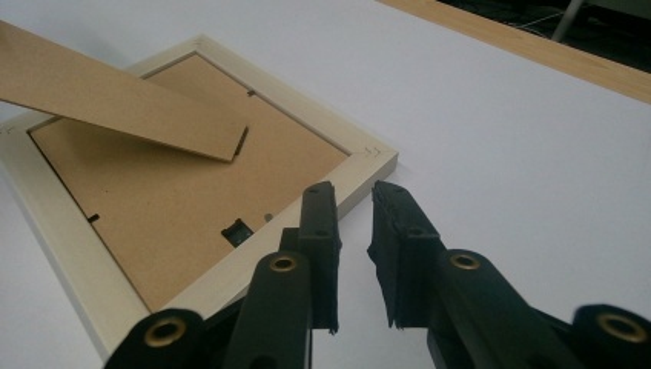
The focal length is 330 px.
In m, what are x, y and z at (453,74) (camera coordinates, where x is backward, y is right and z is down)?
(-0.320, 0.124, -0.105)

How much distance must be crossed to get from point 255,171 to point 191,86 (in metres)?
0.122

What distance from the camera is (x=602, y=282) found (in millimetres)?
192

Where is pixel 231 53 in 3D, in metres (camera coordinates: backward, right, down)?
(-0.322, -0.091, -0.127)

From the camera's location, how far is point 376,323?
180mm

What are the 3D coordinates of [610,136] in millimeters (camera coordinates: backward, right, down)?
(-264, 227, -38)

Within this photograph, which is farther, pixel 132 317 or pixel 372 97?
pixel 372 97

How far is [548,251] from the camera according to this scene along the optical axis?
0.671 feet

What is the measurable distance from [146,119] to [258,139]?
0.076 m

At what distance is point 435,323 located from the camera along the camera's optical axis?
0.073 meters

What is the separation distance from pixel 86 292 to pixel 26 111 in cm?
22.6

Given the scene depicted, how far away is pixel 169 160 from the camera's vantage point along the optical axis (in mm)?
242

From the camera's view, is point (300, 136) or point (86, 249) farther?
point (300, 136)

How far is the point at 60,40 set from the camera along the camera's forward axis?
378mm

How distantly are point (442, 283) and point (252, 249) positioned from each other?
140 millimetres

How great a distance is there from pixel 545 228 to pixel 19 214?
358mm

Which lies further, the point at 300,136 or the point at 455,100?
the point at 455,100

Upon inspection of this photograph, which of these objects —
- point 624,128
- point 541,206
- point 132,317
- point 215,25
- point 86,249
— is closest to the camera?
point 132,317

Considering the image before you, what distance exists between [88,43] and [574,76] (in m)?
0.530

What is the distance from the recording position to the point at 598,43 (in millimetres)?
1511

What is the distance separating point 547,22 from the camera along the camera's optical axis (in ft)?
5.140

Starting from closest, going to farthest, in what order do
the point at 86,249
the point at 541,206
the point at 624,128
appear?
the point at 86,249, the point at 541,206, the point at 624,128

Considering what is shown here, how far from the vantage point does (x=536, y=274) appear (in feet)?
0.641
